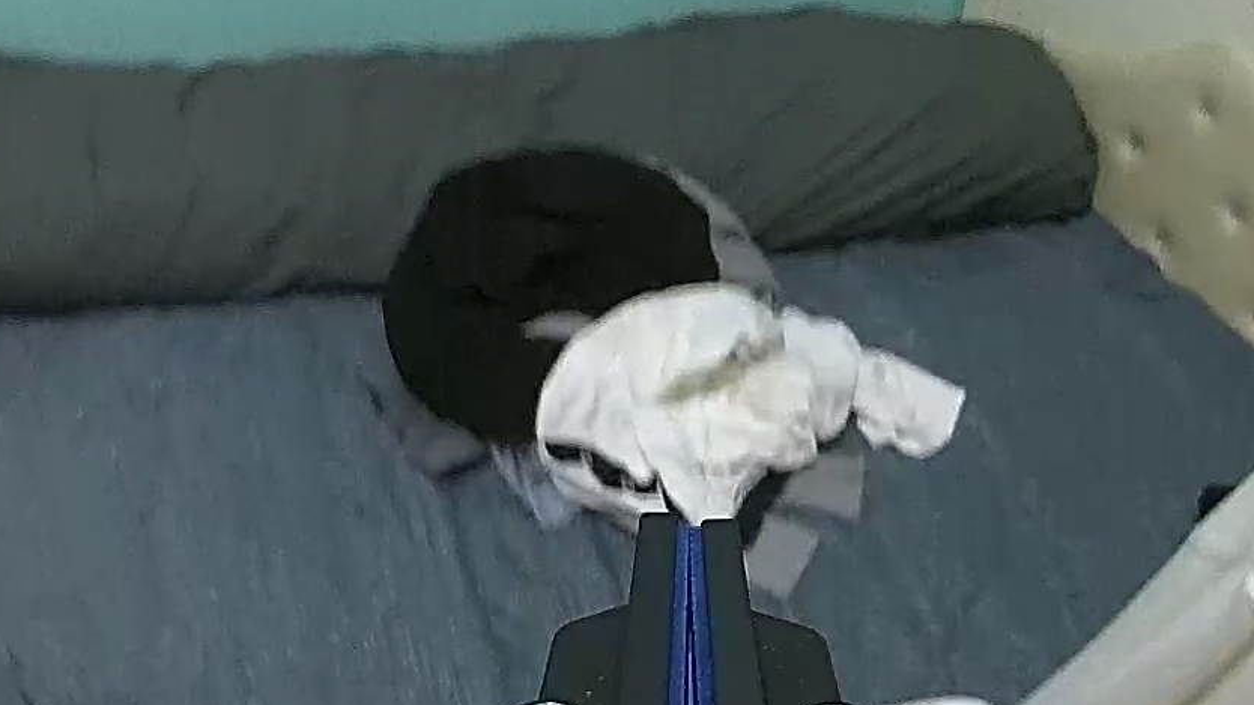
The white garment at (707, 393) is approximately 181 mm in width.
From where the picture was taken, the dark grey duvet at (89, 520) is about 636 mm away.
